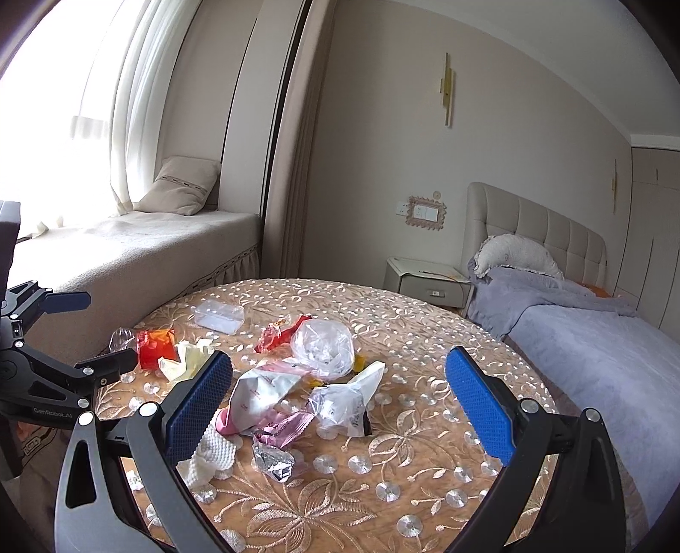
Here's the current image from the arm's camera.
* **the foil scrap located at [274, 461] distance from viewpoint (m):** 0.18
